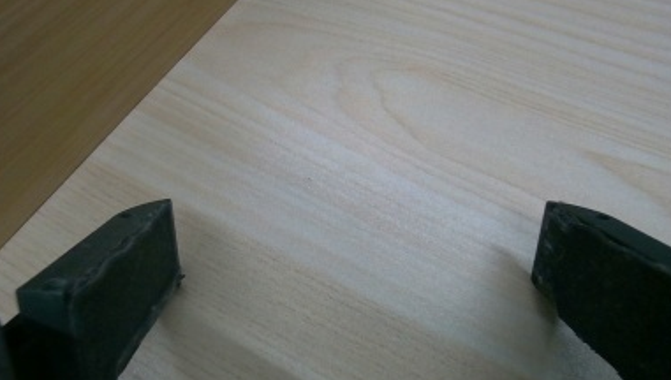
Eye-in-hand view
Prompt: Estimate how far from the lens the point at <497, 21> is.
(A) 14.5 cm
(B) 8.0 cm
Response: A

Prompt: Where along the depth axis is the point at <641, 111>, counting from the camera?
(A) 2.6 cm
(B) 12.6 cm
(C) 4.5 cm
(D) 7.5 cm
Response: B

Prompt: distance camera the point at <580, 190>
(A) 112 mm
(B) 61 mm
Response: A

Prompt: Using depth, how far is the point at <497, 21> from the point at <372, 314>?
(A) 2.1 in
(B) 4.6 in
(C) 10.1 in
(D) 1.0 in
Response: B

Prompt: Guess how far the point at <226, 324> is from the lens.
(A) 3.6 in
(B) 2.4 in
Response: A

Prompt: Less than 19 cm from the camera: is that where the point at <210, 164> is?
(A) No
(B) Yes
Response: B

